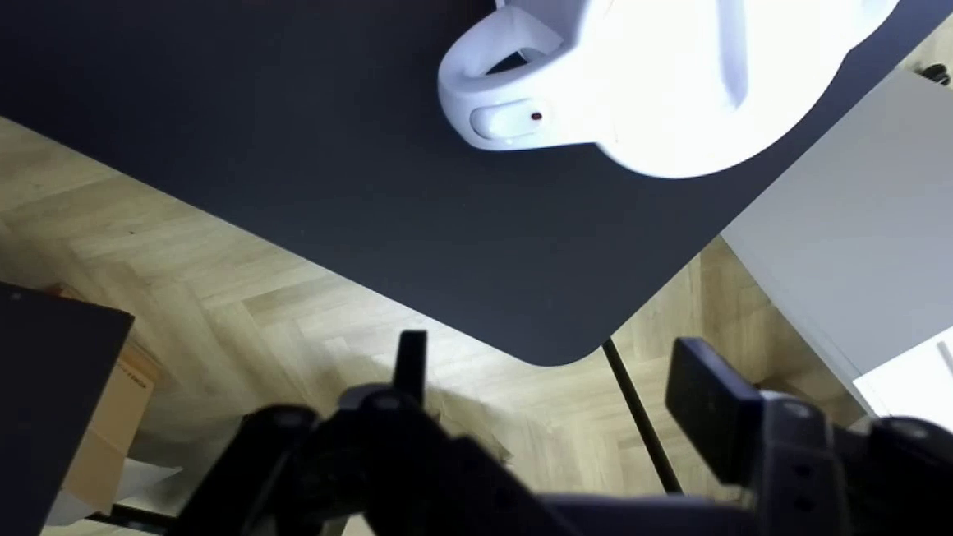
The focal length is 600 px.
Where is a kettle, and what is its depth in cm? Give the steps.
Pixel: (678, 82)
Edge pixels: (437, 89), (826, 89)
Span in the image = 826 − 437 = 389 px
True span ≈ 17.8 cm
Depth = focal length × true span / span in the image = 600 × 17.8 / 389 = 27.5 cm
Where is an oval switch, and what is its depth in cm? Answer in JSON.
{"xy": [506, 120], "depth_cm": 27.6}
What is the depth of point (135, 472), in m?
1.506
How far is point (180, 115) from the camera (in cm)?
43.0
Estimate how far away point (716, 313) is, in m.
1.696
